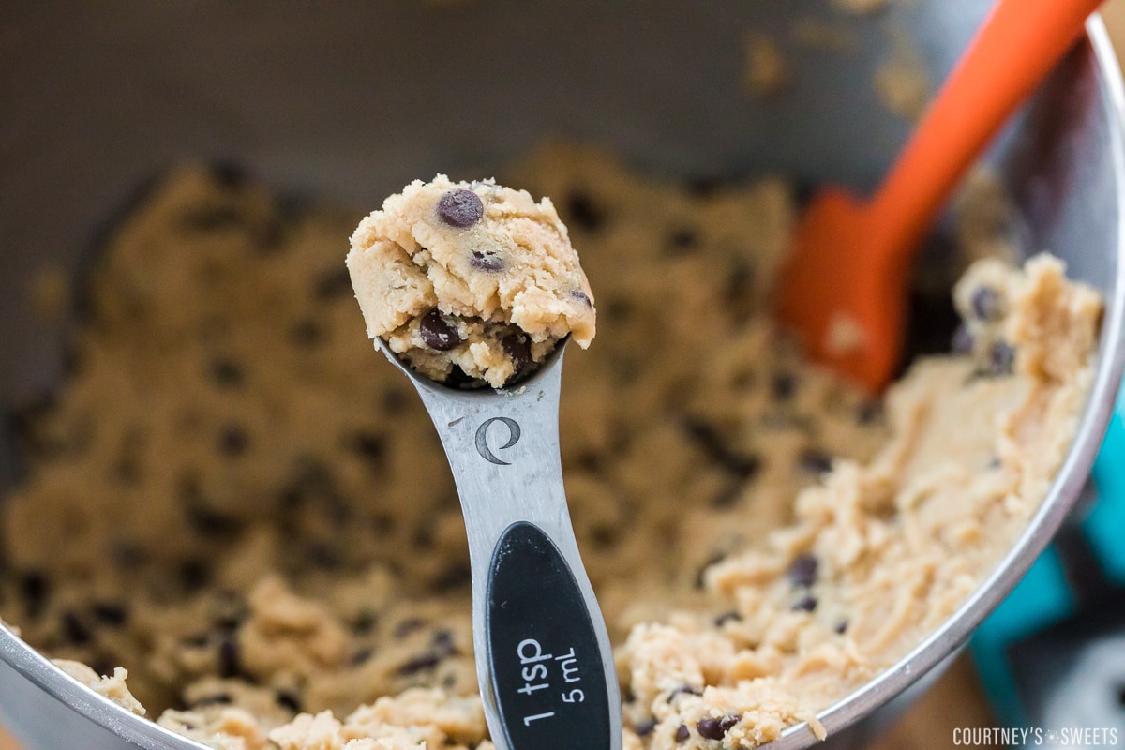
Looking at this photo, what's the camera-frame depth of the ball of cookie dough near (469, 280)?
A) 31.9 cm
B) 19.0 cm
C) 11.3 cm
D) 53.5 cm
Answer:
B)
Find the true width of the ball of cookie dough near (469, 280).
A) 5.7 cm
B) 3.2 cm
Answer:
B)
